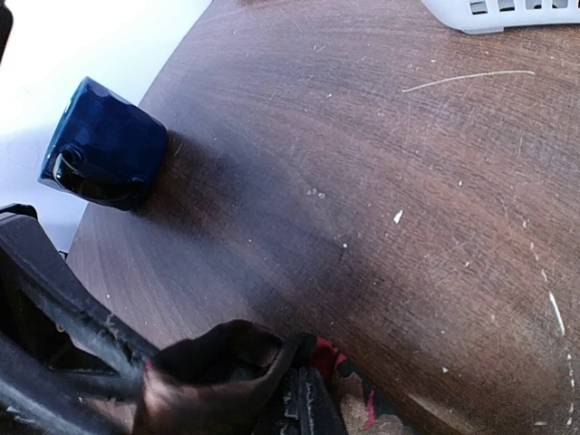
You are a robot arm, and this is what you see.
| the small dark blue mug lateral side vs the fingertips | Left. |
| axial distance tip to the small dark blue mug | 12 cm. |
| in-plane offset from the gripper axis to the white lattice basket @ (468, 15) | 6 cm right; 12 cm up. |
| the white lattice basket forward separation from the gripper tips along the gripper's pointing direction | 4 cm. |
